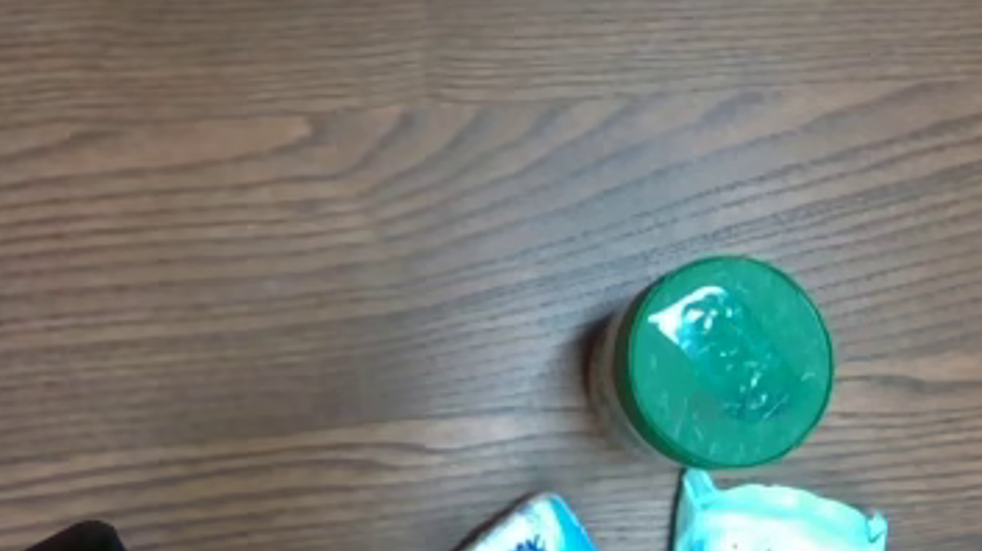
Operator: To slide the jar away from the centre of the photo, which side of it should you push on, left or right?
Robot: left
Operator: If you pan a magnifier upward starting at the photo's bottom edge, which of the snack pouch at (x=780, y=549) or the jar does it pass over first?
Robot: the snack pouch
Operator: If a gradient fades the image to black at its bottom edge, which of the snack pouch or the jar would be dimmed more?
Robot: the snack pouch
